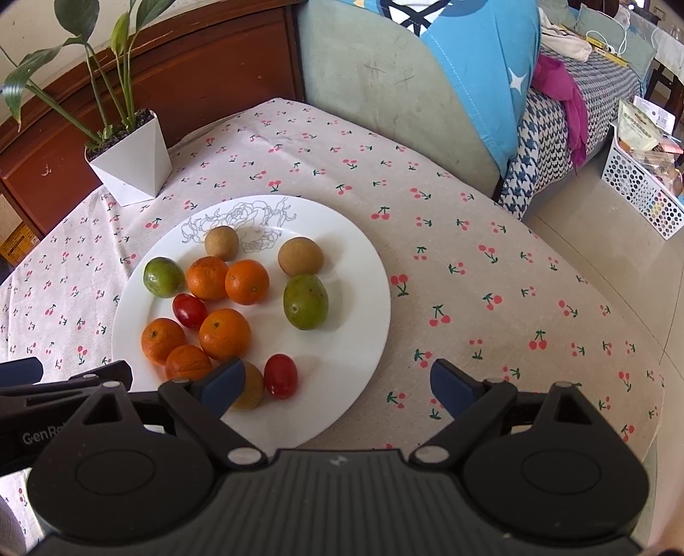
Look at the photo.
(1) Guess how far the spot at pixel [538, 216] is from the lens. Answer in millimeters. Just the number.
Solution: 677
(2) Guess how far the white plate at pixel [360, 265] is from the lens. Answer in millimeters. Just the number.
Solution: 212
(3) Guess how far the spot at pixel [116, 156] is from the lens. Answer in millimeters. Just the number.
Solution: 240
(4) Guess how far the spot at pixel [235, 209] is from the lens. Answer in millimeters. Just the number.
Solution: 251
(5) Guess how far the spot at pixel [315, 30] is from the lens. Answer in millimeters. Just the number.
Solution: 326
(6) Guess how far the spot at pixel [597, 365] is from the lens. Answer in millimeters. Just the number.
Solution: 167
